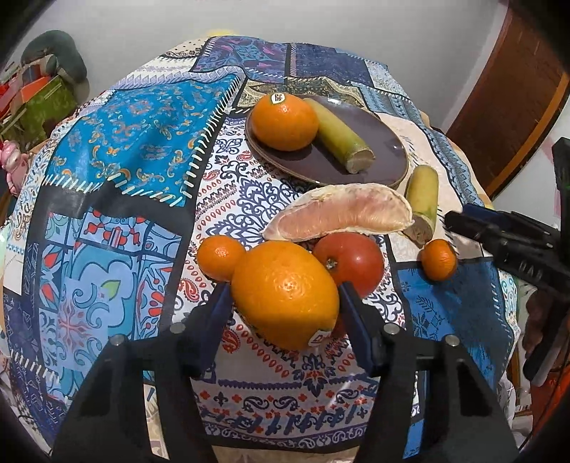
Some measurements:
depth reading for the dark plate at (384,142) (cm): 24.7
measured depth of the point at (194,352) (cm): 6.4
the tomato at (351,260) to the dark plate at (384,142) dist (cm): 20.1
